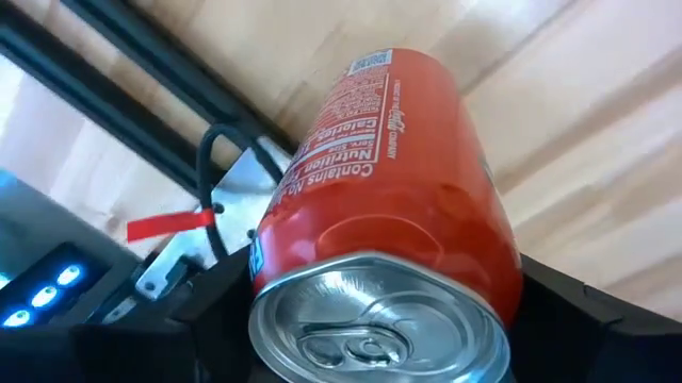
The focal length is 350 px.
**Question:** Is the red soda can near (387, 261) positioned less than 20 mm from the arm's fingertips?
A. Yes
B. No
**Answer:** B. No

